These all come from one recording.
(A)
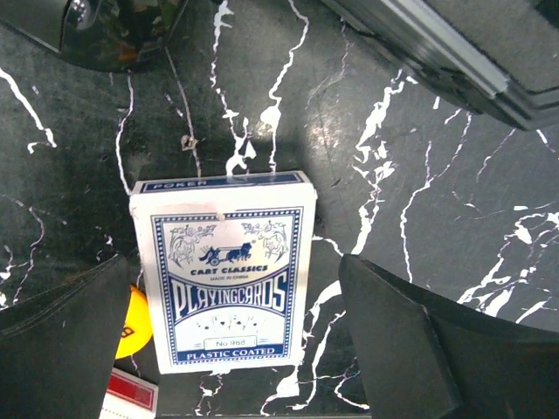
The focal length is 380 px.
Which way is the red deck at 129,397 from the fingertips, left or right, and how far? left 0.053 m
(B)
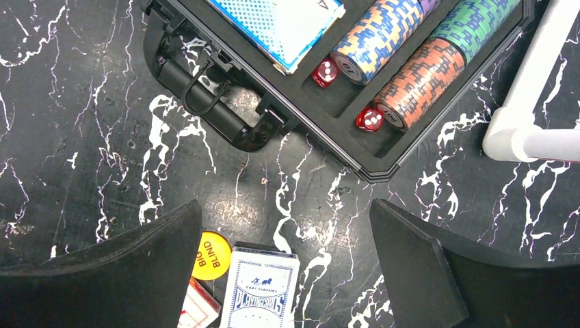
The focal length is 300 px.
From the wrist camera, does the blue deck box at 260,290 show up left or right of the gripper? left
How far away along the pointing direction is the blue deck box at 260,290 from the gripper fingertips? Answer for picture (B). roughly 0.011 m
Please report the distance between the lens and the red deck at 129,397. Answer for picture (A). roughly 0.185 m
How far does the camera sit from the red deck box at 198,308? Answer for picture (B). roughly 0.283 m
